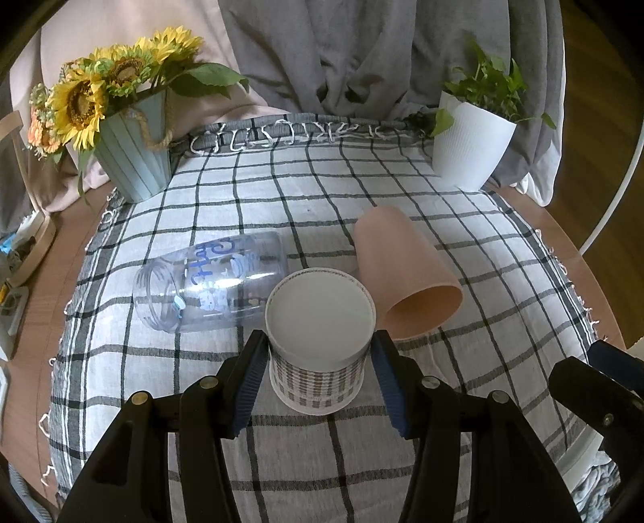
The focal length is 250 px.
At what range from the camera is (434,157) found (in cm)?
38.8

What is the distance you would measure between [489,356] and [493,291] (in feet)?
0.275

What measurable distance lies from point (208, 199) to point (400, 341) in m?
0.299

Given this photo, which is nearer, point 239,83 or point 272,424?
point 272,424

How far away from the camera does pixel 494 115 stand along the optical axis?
0.236 metres

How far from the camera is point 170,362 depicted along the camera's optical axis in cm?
17.4

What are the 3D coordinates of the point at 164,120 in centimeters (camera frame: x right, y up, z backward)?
(-22.8, 22.6, -26.1)

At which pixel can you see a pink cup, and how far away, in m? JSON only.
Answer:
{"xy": [407, 278], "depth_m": 0.156}

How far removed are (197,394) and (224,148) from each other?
458mm

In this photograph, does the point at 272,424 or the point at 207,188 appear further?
the point at 207,188

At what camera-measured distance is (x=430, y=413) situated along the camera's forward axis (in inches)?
2.42

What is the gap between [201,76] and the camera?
24.3 cm

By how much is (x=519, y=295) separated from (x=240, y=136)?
516 mm

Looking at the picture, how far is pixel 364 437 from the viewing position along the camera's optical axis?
0.149m

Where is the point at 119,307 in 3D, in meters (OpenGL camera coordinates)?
(-0.211, -0.037, -0.197)

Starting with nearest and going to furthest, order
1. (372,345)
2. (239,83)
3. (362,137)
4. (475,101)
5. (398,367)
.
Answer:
(398,367) → (372,345) → (475,101) → (239,83) → (362,137)

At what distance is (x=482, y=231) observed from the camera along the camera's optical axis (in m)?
0.297

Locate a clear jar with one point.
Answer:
[209,282]

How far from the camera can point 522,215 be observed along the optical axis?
0.352 m

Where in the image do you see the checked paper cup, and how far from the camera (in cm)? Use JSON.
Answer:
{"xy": [320, 342], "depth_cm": 10.2}
